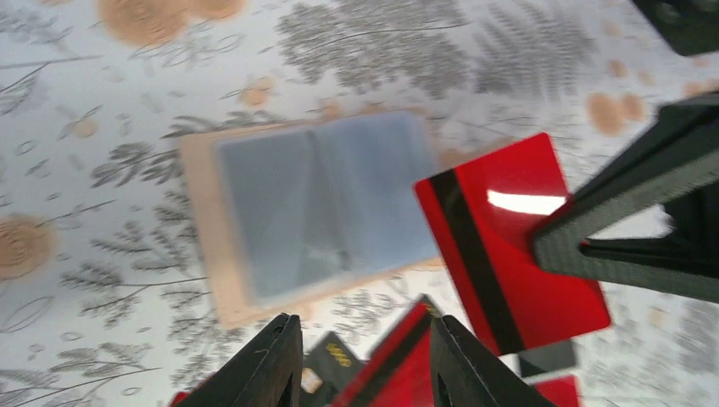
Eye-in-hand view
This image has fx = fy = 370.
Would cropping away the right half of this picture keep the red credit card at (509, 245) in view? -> no
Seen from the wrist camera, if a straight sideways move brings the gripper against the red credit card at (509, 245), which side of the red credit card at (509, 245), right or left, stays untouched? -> right
